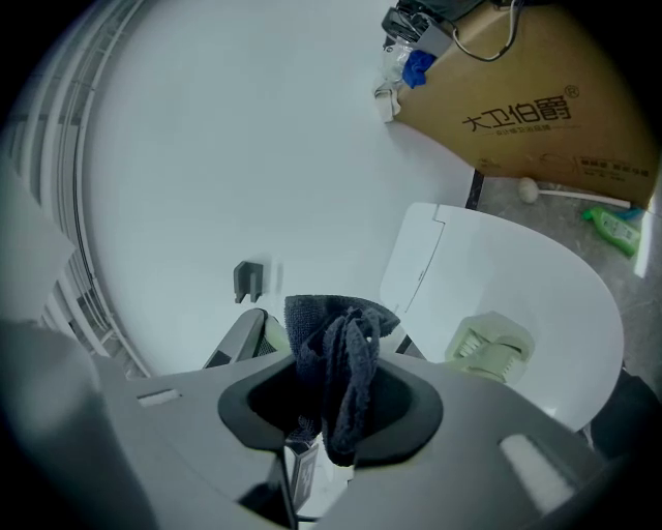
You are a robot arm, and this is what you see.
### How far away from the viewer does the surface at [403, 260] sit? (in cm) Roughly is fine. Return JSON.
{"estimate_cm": 53}

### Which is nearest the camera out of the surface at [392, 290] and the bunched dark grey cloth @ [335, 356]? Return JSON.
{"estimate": "bunched dark grey cloth @ [335, 356]"}

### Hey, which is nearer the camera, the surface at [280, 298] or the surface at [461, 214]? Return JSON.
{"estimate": "surface at [461, 214]"}

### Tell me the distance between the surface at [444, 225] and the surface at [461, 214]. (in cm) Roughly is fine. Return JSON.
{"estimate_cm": 6}

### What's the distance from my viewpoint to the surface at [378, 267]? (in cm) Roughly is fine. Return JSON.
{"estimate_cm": 73}

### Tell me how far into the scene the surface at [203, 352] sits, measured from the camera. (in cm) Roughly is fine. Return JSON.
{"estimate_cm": 86}

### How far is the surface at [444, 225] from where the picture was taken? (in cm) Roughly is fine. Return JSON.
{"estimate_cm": 37}

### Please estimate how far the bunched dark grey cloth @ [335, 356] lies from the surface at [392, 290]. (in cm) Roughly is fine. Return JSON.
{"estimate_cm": 55}

